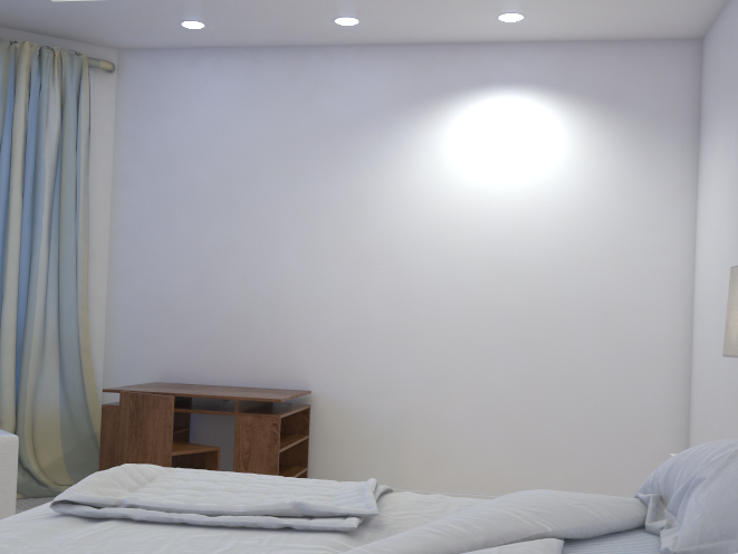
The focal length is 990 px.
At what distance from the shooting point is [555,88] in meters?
5.31

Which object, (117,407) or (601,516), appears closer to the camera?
(601,516)

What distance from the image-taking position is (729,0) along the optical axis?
460 centimetres

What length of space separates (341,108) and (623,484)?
8.14ft

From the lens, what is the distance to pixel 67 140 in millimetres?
5345

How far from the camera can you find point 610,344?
5.19 meters

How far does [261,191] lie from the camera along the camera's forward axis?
5494mm

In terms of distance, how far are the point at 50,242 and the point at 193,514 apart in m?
3.66

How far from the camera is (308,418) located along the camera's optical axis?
17.5ft

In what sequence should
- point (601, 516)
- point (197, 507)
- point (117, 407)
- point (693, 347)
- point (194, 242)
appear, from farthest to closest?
point (194, 242) → point (693, 347) → point (117, 407) → point (601, 516) → point (197, 507)

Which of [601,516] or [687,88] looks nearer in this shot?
[601,516]

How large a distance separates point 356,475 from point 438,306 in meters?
1.01

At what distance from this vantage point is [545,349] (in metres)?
5.23

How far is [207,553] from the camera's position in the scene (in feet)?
5.79

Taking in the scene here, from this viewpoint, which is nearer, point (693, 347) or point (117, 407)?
point (117, 407)

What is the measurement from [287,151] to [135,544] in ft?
12.7

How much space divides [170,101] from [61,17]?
0.78m

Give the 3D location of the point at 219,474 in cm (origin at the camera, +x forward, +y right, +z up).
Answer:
(266, -41, -54)

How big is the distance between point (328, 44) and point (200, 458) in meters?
2.36

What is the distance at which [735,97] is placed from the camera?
440cm

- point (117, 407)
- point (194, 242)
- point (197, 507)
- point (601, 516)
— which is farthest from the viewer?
point (194, 242)

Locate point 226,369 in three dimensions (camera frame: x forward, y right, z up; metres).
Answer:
(5.46, -0.80, -0.51)

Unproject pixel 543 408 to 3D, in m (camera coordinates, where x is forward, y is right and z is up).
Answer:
(5.22, 0.91, -0.69)
